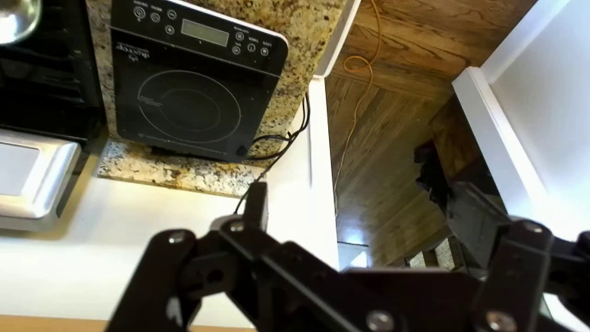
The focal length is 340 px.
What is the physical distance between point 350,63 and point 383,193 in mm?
1452

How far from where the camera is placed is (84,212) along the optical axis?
2.533 feet

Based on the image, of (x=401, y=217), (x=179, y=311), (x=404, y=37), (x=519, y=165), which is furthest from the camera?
(x=401, y=217)

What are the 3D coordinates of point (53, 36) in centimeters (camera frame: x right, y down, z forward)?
(-43.9, -23.5, 61.0)

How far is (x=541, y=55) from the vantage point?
4.987 feet

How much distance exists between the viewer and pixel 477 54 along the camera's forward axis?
1779mm

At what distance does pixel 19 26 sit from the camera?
1.740ft

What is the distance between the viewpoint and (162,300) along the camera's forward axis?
82 millimetres

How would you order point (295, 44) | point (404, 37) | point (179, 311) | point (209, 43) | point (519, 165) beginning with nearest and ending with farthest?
point (179, 311) < point (209, 43) < point (295, 44) < point (519, 165) < point (404, 37)

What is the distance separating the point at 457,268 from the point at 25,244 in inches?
134.40

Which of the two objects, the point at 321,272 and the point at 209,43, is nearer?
the point at 321,272

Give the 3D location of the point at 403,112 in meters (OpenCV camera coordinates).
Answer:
(0.671, -0.345, 2.134)

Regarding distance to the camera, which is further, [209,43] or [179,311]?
[209,43]

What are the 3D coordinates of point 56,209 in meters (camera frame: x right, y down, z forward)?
(-0.463, 0.081, 0.652)

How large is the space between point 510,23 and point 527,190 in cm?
83.5

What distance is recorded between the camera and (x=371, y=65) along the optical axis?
1824 millimetres

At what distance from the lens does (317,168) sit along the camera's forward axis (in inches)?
41.86

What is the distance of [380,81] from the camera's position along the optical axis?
1923 millimetres

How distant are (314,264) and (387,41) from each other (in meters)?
1.80

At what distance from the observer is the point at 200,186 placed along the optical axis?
88.1cm

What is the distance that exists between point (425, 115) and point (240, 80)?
69.98 inches

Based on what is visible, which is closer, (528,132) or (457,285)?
(457,285)

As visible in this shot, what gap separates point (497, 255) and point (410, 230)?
12.047 ft
